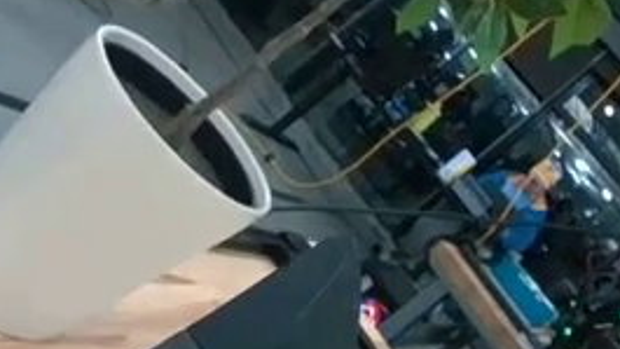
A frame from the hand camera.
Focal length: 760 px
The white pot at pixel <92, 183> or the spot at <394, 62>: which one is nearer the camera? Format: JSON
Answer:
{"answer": "white pot at pixel <92, 183>"}
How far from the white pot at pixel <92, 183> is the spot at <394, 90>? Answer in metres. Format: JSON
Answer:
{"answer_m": 4.47}
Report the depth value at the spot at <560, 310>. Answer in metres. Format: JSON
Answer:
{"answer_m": 2.63}
